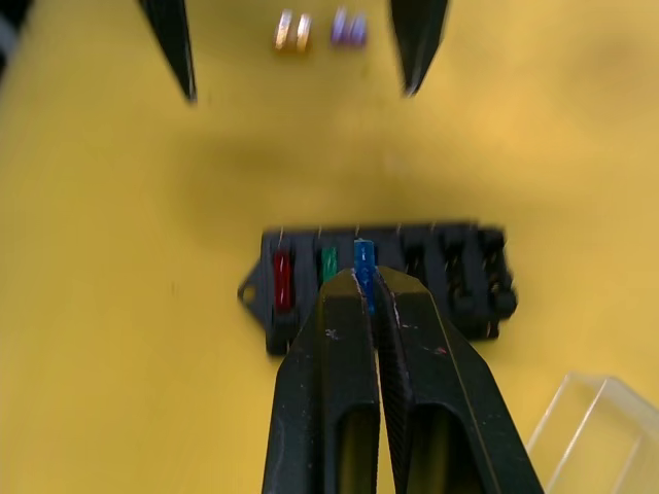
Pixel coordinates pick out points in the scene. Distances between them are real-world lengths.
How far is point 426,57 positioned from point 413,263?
7.2 cm

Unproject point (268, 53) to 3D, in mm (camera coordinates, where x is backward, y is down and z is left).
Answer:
(-197, -95, 31)

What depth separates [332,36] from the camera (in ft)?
0.655

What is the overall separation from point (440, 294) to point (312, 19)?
15.3cm

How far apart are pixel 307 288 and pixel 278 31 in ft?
0.441

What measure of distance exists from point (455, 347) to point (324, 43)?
181 millimetres

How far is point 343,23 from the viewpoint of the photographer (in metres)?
0.199

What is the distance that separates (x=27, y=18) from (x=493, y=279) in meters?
0.244

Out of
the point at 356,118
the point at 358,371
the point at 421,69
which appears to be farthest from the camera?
the point at 356,118

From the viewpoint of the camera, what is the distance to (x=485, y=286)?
0.482 ft

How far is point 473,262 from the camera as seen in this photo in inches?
5.88

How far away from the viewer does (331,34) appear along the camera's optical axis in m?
0.201

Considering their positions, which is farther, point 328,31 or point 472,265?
point 328,31

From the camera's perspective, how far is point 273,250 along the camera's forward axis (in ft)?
0.476

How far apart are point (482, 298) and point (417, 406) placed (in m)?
0.096

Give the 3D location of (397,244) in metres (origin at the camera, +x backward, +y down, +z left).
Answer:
(-0.150, 0.000, -0.025)

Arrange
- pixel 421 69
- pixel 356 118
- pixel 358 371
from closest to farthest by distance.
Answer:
1. pixel 358 371
2. pixel 421 69
3. pixel 356 118

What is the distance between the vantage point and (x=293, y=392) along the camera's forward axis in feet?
0.200

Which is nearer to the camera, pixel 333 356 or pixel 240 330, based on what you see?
pixel 333 356

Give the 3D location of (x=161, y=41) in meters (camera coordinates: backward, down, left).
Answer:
(-0.108, -0.055, 0.046)

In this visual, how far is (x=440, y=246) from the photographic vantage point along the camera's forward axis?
152mm

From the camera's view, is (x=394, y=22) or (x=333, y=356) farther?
(x=394, y=22)

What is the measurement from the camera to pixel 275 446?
0.055 m
